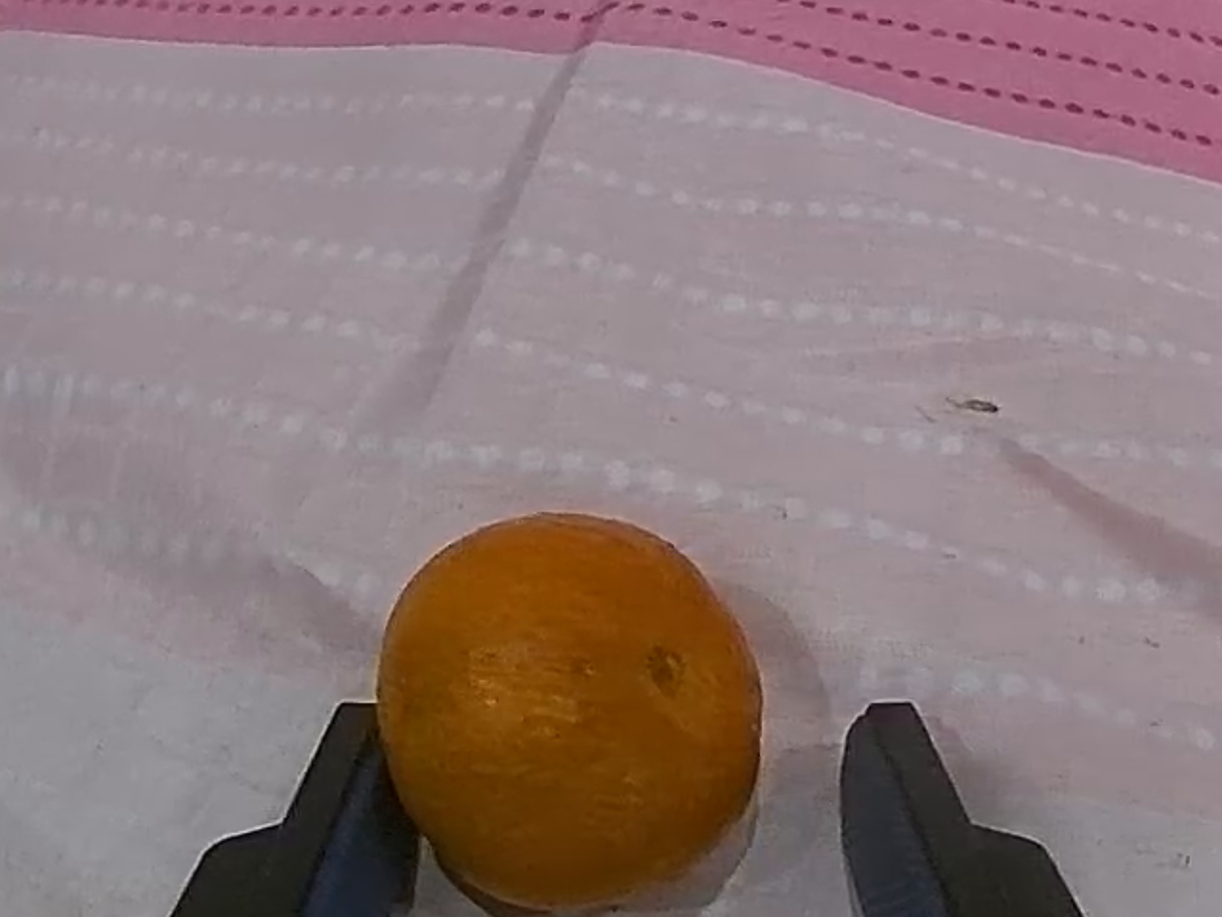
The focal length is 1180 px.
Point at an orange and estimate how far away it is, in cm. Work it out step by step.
Pixel: (566, 675)
Opposite edges: (518, 519), (621, 897)
Size in the image = sqrt((621 - 518)^2 + (897 - 519)^2) = 392 px
Real size ≈ 3.7 cm
Distance from the camera = focal length * real size / size in the image = 1180 * 3.7 / 392 = 11.1 cm
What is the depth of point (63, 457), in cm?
15.2
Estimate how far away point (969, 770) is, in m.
0.12
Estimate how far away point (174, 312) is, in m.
0.17
